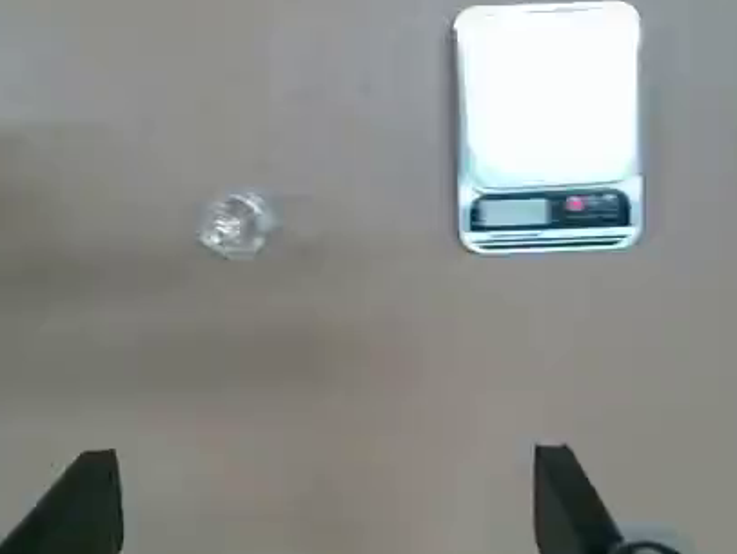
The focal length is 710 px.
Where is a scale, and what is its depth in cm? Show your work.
Position in the image: (549, 128)
Edge pixels: (546, 5), (551, 252)
Size in the image = √((551 − 546)² + (252 − 5)²) = 247 px
Real size ≈ 20.3 cm
Distance from the camera = focal length × real size / size in the image = 710 × 20.3 / 247 = 58.4 cm
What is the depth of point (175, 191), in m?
0.611
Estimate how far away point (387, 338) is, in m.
0.622
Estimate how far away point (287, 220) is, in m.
0.613
